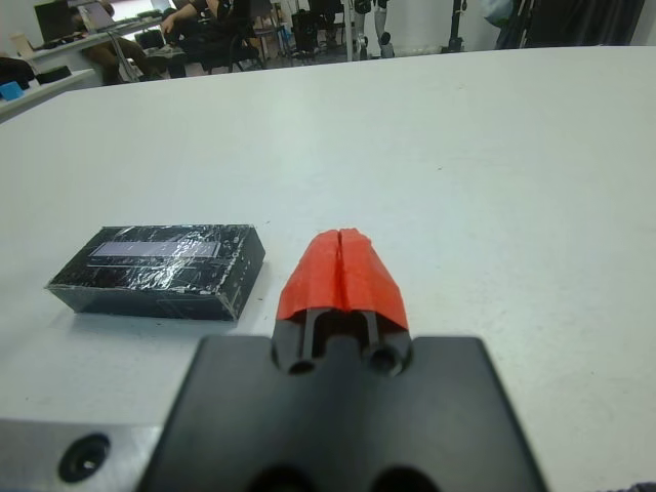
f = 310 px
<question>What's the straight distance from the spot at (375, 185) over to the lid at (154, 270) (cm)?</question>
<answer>17.1</answer>
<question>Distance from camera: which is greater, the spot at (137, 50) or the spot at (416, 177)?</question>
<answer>spot at (137, 50)</answer>
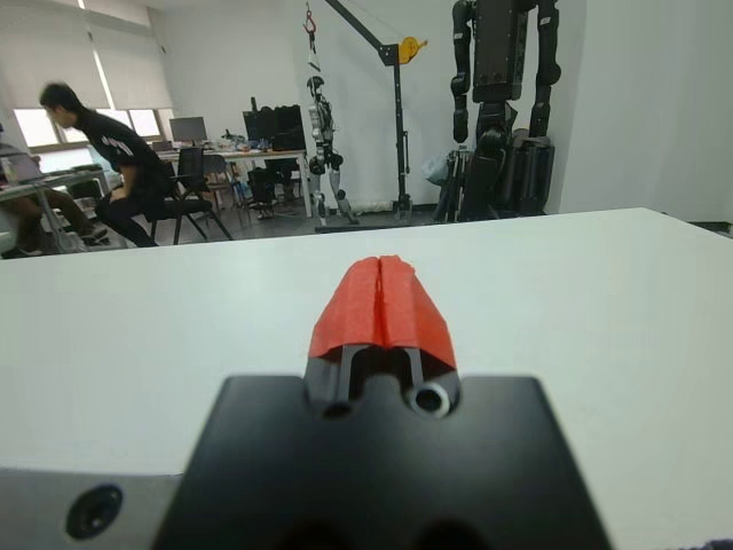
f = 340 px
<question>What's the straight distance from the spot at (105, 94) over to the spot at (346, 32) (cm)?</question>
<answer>286.1</answer>
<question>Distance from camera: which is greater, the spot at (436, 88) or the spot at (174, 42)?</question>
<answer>spot at (174, 42)</answer>
